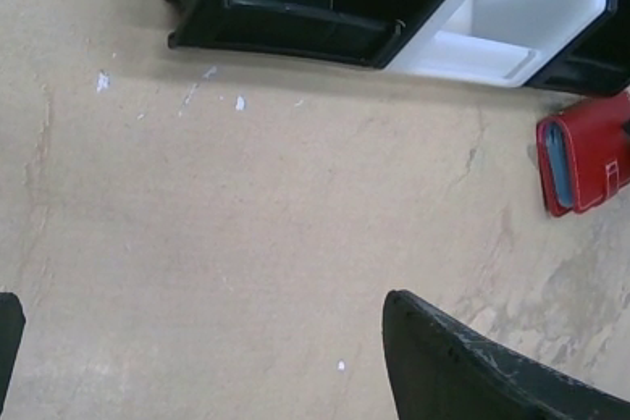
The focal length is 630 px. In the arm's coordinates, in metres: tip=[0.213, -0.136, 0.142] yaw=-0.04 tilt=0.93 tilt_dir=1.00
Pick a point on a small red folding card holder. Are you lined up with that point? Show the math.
Small red folding card holder: at (587, 154)
Spot straight below the gripper: (30, 241)
Gap right in the picture ~ 0.392 m
Gap up in the picture ~ 0.038 m
Picture right, in the arm's axes = (cos(yaw), sin(yaw)) = (cos(-0.04), sin(-0.04)) = (0.999, -0.040)
Picture up, in the arm's axes = (-sin(yaw), cos(yaw)) = (0.040, 0.999)
Move = gap right * picture right + gap up * picture up = 0.392 * (0.999, -0.040) + 0.038 * (0.040, 0.999) = (0.393, 0.022) m
Target = tip + move = (0.213, -0.136) + (0.393, 0.022) = (0.606, -0.114) m
Distance to move = sqrt(0.393**2 + 0.022**2) = 0.394 m
Lined up (within 0.02 m)? 0.394 >= 0.02, so no
